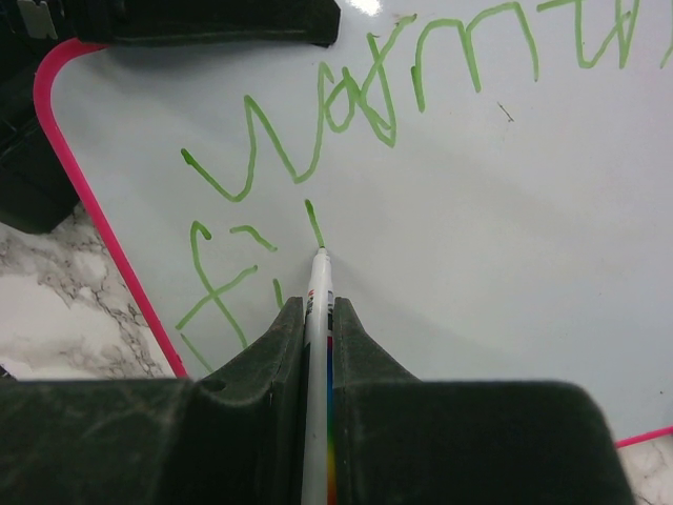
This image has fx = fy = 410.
How long would a straight line from the point at (85,20) to the short stroke near (227,280) be (cm)? Just the number. -> 10.6
How long would a straight line from the white marker near (317,316) to the point at (577,361) be (cm)? Just the number. -> 17.9
How long would a straight line from the point at (526,102) to the point at (107,357) be (cm)? Just the number. -> 35.6
How long would a straight line from the point at (470,152) to the point at (102,208) be (cm)? Just the number. -> 15.5
Please tell me the depth of the point at (85,20) as seen from the camera. (Unit: cm) Just the number. -> 11.7
What's the range from the camera to the point at (102,208) (cm)? Just the number. -> 16.7
What's the distance from my viewpoint to the short stroke near (227,280) (cm)? Just the number. -> 18.5
